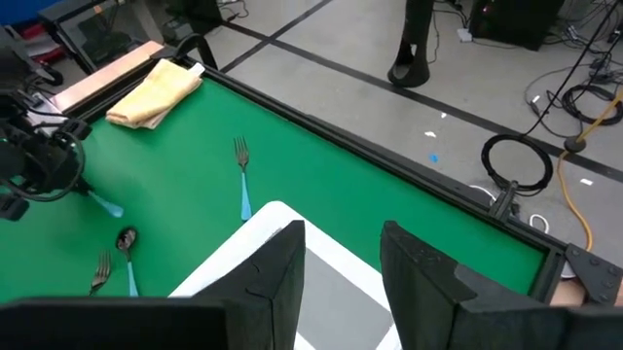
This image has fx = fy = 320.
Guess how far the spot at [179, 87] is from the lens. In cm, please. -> 69 cm
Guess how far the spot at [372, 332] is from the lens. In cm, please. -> 39 cm
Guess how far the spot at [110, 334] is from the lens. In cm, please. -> 4 cm
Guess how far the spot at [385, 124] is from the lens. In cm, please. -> 174 cm
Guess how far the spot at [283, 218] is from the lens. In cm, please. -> 47 cm
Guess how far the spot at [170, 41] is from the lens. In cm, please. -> 239 cm
